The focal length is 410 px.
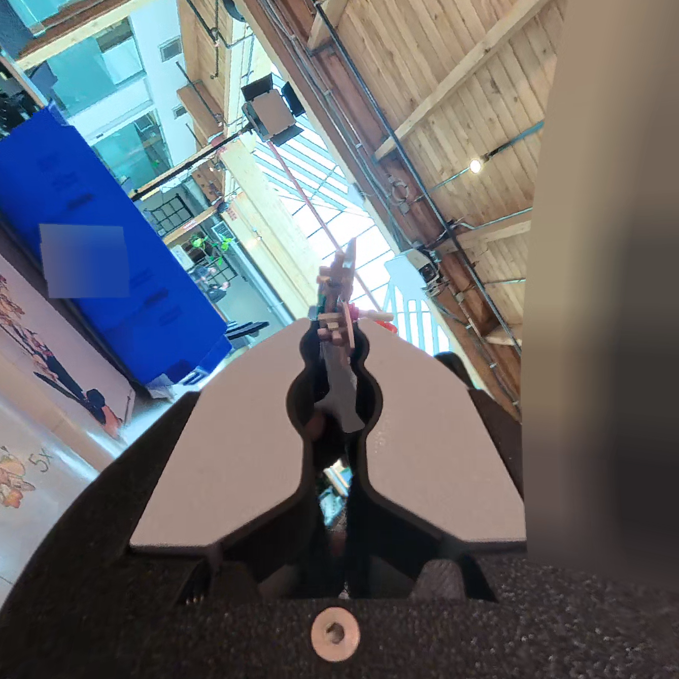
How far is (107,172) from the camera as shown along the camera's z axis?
0.41 metres

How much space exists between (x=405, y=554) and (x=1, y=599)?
0.14 m

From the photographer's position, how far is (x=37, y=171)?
0.40 meters

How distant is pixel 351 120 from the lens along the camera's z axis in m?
4.37

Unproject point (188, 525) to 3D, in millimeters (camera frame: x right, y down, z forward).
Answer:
(-25, 31, 65)

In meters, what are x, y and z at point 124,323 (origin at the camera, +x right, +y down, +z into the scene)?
(-0.215, -0.015, 0.407)

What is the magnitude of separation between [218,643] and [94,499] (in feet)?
0.12

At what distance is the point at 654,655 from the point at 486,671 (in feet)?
0.07

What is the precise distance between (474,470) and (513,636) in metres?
0.03

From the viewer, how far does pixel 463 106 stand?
11.462 ft

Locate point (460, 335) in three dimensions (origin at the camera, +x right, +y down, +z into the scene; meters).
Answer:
(1.366, -0.033, 4.630)

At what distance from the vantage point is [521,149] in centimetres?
327.0

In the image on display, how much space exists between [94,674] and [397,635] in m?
0.04

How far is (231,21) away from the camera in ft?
15.56

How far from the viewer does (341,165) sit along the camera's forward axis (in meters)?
4.40

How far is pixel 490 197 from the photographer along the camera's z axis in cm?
381.6

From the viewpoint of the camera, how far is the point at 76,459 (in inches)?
8.71
